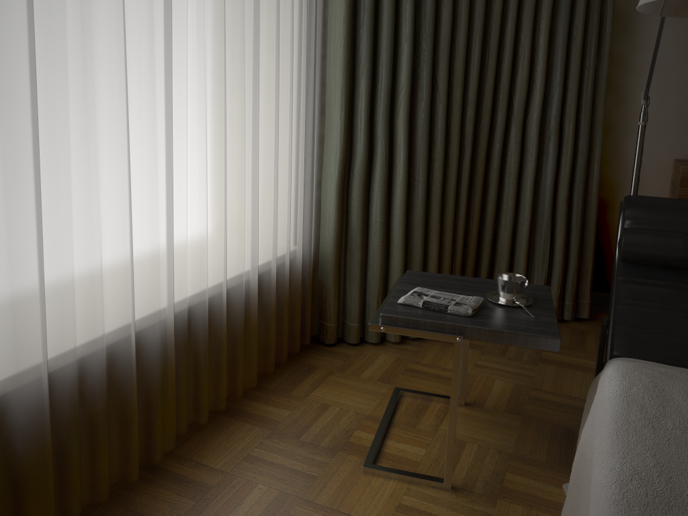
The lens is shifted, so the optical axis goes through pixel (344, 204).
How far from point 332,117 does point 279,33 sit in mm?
469

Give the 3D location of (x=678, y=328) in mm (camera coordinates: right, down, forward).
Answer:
(1150, 425, 2041)

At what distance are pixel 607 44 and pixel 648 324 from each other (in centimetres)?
157

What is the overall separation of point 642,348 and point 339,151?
139 cm

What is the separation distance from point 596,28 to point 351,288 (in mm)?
1781

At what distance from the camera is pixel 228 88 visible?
2.01 metres

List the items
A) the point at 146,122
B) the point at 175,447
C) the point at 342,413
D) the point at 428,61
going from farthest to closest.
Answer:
the point at 428,61 > the point at 342,413 > the point at 175,447 > the point at 146,122

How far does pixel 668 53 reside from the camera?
3.11 m

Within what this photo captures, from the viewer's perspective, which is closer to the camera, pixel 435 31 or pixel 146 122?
pixel 146 122

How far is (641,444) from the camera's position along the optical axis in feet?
4.13

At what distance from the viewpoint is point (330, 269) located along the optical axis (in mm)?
2708

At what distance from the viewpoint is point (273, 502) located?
171 cm

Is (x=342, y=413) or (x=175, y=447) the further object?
(x=342, y=413)

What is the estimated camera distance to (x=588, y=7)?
2968mm

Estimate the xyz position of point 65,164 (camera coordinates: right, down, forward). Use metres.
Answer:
(-0.66, -0.09, 1.41)

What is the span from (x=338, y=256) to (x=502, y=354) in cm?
89

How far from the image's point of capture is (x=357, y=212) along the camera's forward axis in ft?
8.82

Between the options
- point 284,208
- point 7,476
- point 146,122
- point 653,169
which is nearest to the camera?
point 7,476

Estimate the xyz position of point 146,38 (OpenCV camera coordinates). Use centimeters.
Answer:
(-53, -45, 160)

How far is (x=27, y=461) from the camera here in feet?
4.53

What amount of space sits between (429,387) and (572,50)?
179 cm

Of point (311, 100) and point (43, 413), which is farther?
point (311, 100)

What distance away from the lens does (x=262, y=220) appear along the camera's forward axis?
2.30m
